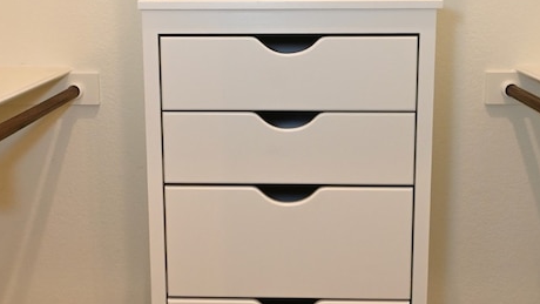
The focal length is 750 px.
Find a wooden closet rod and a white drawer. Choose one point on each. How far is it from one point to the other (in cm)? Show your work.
Wooden closet rod: pixel (26, 117), depth ≈ 168.4 cm
White drawer: pixel (288, 74), depth ≈ 157.2 cm
Difference in the image plane ≈ 59.1 cm
Depth difference = 168.4 - 157.2 = 11.2 cm
Distance = √(difference in the image plane² + depth difference²) = √(59.1² + 11.2²) = 60.2 cm
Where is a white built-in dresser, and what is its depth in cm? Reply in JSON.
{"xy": [289, 73], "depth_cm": 157.2}
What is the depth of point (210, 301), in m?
1.635
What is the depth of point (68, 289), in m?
2.108
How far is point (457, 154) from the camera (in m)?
2.023
